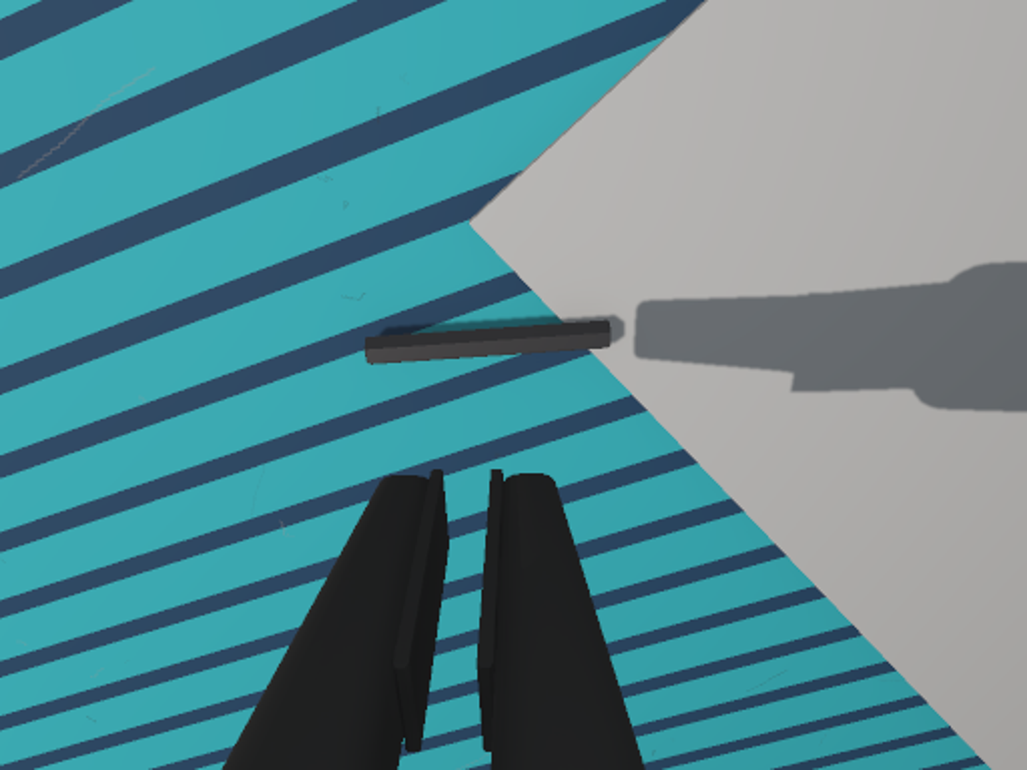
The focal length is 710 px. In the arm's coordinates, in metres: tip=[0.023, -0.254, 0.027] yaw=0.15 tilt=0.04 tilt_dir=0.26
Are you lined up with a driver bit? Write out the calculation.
Driver bit: at (488, 341)
Where the gripper would land: (477, 333)
Offset right in the image ≈ 0.002 m
Offset up in the image ≈ -0.001 m
Image right, in the arm's axes = (cos(yaw), sin(yaw)) = (cos(0.15), sin(0.15)) = (0.989, 0.149)
Image up, in the arm's axes = (-sin(yaw), cos(yaw)) = (-0.149, 0.989)
Move = offset right × image right + offset up × image up = 0.002 × (0.989, 0.149) + (-0.001) × (-0.149, 0.989) = (0.002, -0.001) m
Target = tip + move = (0.023, -0.254) + (0.002, -0.001) = (0.025, -0.255) m
Distance to move = √(0.002² + (-0.001)²) = 0.002 m
Lined up (within 0.02 m)? 0.002 < 0.02, so yes
